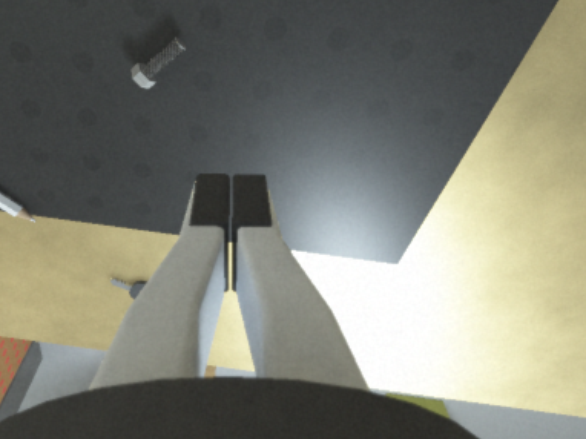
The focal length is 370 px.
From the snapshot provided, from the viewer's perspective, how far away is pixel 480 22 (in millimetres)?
206

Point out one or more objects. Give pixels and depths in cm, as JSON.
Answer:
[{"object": "key", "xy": [129, 287], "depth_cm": 32.1}, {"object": "bolt", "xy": [157, 63], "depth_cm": 18.7}]

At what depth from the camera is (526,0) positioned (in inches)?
7.93

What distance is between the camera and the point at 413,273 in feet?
1.119

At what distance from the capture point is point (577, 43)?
0.727ft

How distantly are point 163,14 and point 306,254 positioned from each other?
208 mm

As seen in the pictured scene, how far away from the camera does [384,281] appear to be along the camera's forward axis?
1.133 feet

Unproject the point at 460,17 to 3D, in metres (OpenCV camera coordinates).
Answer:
(0.086, -0.108, 0.202)

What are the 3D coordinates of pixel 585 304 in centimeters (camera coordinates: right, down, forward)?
(25.0, 7.1, 38.6)

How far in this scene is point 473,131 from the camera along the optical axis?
0.251 m

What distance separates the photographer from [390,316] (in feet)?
1.248

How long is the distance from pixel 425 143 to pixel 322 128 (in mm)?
68

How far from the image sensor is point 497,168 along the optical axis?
274 millimetres
